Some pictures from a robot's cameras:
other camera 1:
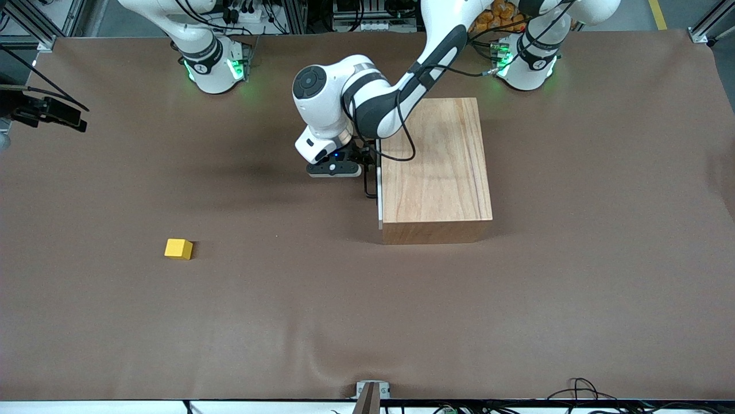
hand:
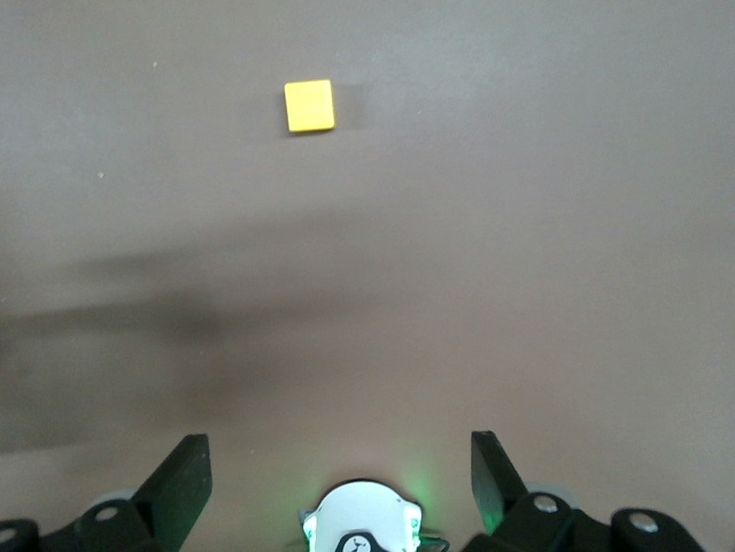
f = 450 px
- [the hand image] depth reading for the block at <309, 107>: 495 mm
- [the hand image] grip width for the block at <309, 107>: 56 mm
